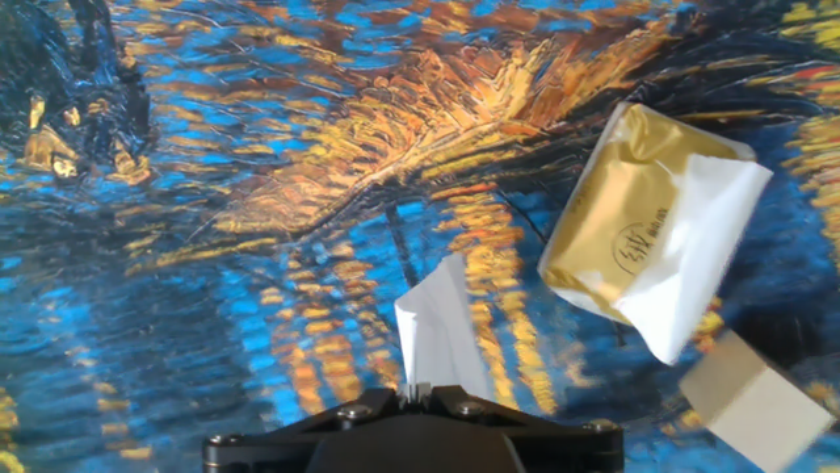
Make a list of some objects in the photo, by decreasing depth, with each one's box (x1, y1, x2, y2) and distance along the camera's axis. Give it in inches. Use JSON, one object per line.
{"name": "beige block", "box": [680, 331, 835, 473], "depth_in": 15.1}
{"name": "gold tissue pack", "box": [538, 102, 772, 364], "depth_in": 13.8}

